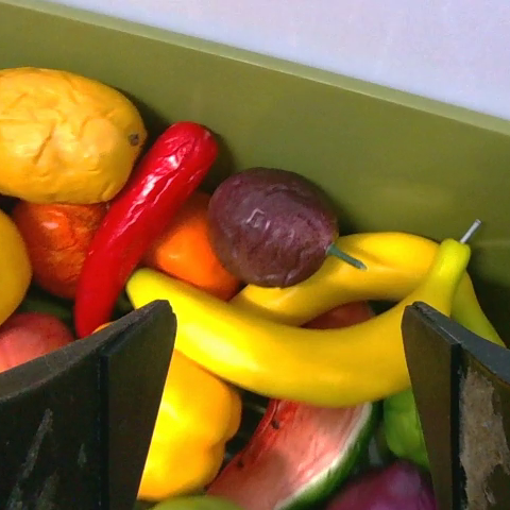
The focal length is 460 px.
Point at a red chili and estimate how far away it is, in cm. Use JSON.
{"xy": [175, 164], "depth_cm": 20.6}
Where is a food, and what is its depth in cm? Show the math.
Position in the image: (47, 132)
Opposite edges: (25, 200), (65, 71)
Apparent span = √((65 - 25)² + (200 - 71)²) = 135 px
Real span ≈ 5.8 cm
Depth = focal length · real span / apparent span = 460 · 5.8 / 135 = 19.8 cm
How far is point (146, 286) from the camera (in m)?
0.222
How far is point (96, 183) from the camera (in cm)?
19.4
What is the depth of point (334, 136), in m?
0.198
